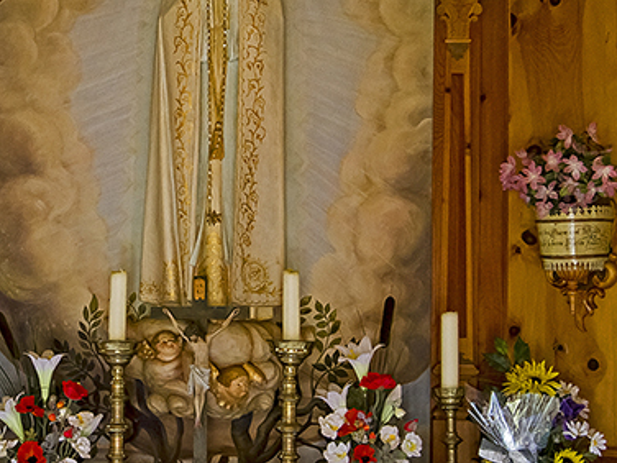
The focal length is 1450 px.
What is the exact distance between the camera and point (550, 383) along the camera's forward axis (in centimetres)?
453

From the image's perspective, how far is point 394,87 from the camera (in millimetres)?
4784

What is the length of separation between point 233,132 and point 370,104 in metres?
0.47

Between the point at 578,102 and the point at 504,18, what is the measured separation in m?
0.38

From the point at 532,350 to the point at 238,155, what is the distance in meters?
1.12

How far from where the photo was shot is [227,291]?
4.66 metres

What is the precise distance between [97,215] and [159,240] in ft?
0.74

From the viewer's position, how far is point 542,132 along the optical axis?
15.4ft

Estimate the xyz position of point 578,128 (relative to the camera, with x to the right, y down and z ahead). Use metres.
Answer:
(0.85, -0.33, 4.63)

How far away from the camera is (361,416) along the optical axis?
14.6ft

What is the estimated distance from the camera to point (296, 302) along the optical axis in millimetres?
4443

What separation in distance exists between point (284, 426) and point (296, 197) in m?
0.76

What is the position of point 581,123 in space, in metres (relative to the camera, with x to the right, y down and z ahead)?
(0.86, -0.34, 4.63)

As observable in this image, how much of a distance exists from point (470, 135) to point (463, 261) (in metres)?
0.41

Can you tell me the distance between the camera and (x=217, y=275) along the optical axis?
4.63 m

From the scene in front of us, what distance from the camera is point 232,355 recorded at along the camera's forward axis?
4669 millimetres

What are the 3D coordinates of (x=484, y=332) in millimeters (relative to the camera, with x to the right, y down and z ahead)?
(563, 321, 4734)

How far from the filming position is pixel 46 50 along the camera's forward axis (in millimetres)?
4728
